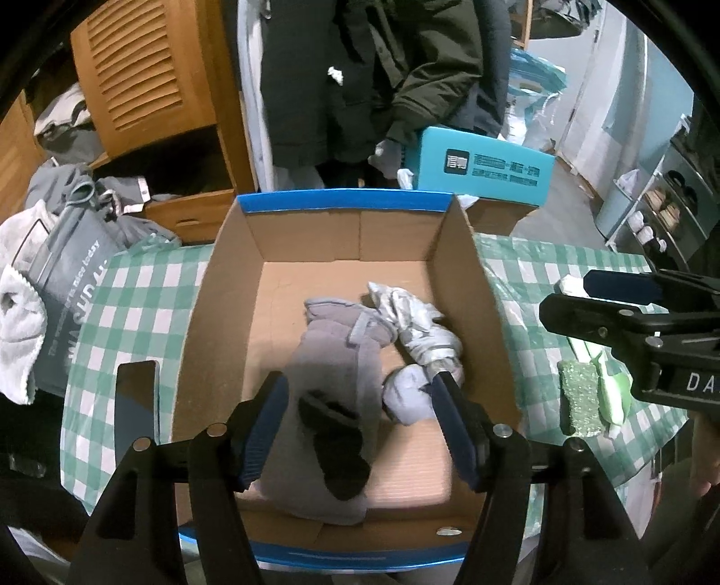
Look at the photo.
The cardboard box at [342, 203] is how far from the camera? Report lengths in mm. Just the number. 261
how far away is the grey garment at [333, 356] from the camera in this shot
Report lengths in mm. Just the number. 230
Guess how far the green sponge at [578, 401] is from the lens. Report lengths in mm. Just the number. 250
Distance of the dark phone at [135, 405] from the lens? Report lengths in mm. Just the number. 239
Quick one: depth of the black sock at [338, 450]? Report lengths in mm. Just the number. 192
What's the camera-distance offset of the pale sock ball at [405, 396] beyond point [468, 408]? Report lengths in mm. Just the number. 129
